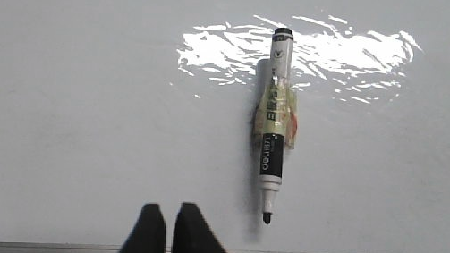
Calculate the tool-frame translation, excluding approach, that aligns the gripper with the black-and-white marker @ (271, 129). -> Right 69 millimeters, down 42 millimeters
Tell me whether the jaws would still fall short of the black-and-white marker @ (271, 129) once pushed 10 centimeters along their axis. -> Yes
